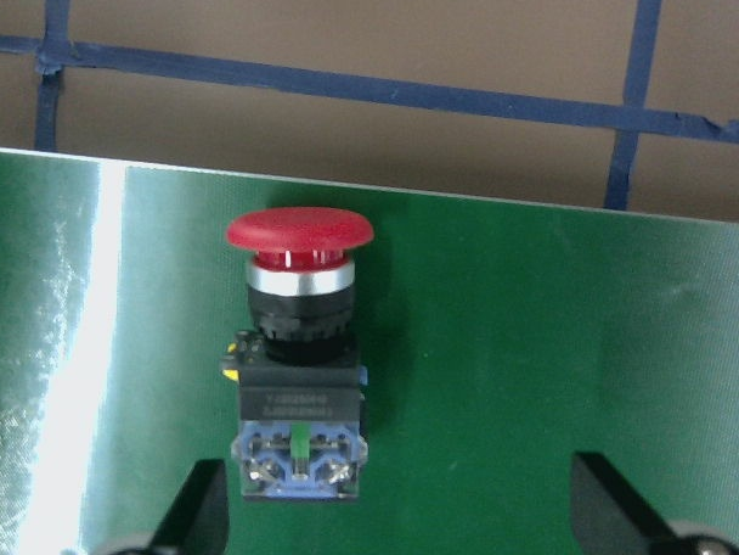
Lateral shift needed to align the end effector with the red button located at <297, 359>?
Left: 1.1 in
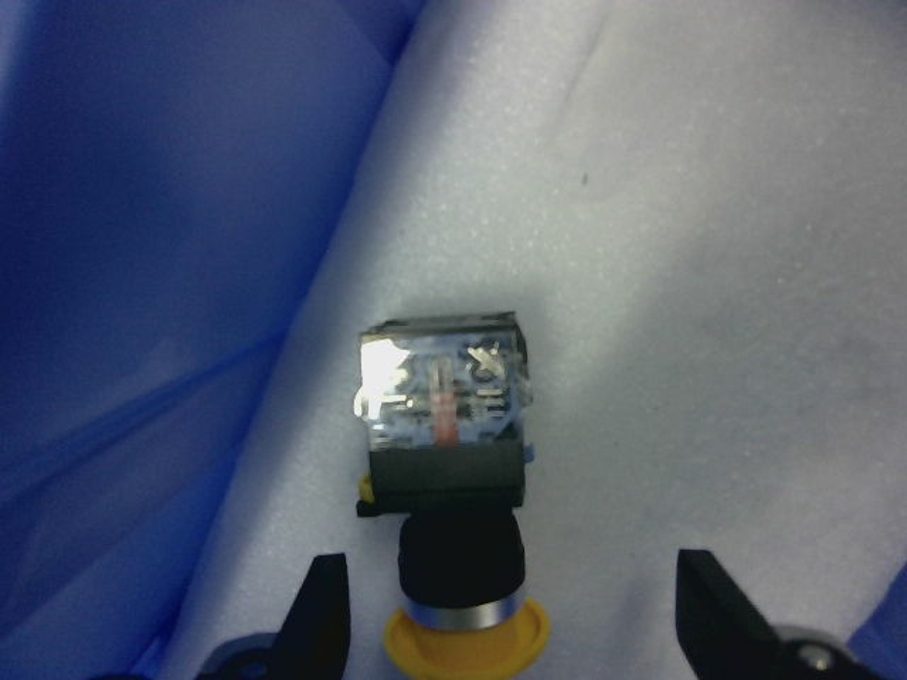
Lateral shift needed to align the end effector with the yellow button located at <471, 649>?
Left: 0.4 in
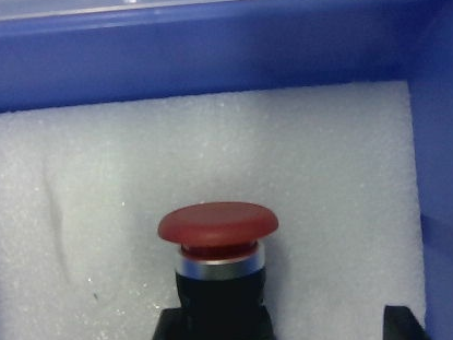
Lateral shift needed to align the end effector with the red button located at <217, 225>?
Left: 0.8 in
